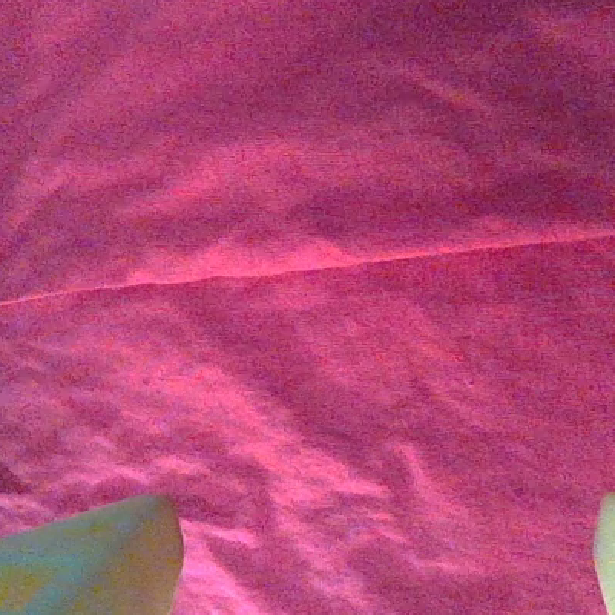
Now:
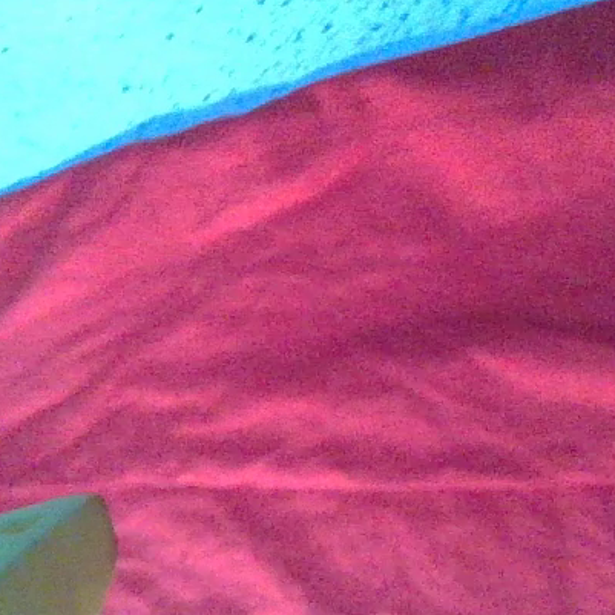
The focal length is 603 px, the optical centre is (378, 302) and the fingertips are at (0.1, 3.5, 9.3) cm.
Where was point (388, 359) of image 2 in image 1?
[395, 58]
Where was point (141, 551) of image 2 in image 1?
[100, 376]
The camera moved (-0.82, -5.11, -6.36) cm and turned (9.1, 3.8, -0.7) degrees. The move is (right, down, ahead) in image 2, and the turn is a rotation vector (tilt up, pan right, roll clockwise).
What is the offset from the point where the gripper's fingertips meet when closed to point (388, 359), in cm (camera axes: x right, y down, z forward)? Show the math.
Same point in image 1: (395, 58)
Lens distortion: small
Without the rotation = (395, 58) rotated by (-9.1, -3.8, 0.7) degrees = (357, 164)
Disparity in y = 164 - 359 = -195 px
Pixels from centre = 164 - 302 = -138 px
Depth = (focal length × move down - pixels from centre × move ahead) / disparity = (603 × (-5.11) - (-138) × (-6.36)) / (-195) = (-3081.33 - 877.68) / (-195) = -3959.01 / (-195) = 20.3 cm
Right of the camera = (x - centre x) × depth / focal length = (388 - 378) × 20.3 / 603 = 0.3 cm
Down from the camera = (y - centre y) × depth / focal length = (359 - 302) × 20.3 / 603 = 1.9 cm
Offset = (right, down, depth) - fingertips = (0.3, 1.9, 20.3) - (0.1, 3.5, 9.3) = (0.2, -1.6, 11.0) cm
Would the fingertips close on that exact spot? no
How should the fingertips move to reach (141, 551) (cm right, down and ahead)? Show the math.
Same point in image 1: (100, 376)
Lens distortion: small
Without the rotation = (100, 376) rotated by (-9.1, -3.8, 0.7) degrees = (38, 476)
Disparity in x = 38 - 141 = -103 px
Pixels from centre = 38 - 378 = -340 px
Depth = (focal length × move right - pixels from centre × move ahead) / disparity = (603 × (-0.82) - (-340) × (-6.36)) / (-103) = (-494.46 - 2162.4) / (-103) = -2656.86 / (-103) = 25.8 cm
Right of the camera = (x - centre x) × depth / focal length = (141 - 378) × 25.8 / 603 = -10.1 cm
Down from the camera = (y - centre y) × depth / focal length = (551 - 302) × 25.8 / 603 = 10.7 cm
Offset = (right, down, depth) - fingertips = (-10.1, 10.7, 25.8) - (0.1, 3.5, 9.3) = (-10.2, 7.2, 16.5) cm
Would the fingertips close on that exact spot? no
